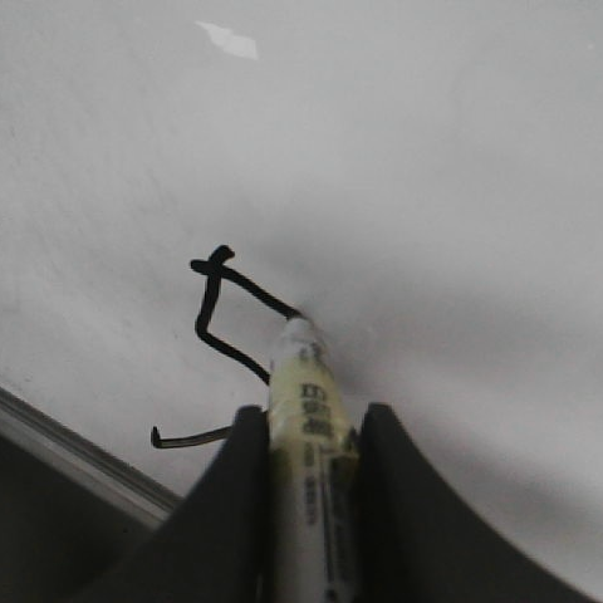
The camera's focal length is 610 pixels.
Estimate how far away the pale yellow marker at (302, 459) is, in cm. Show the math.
Actual size ≈ 1.3 cm
Edge pixels: (271, 460), (357, 459)
Size in the image = √((357 − 271)² + (460 − 459)²) = 86 px
Depth = focal length × actual size / size in the image = 610 × 1.3 / 86 = 9.2 cm
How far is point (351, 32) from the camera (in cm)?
14.9
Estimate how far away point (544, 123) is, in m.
0.140
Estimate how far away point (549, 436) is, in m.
0.167
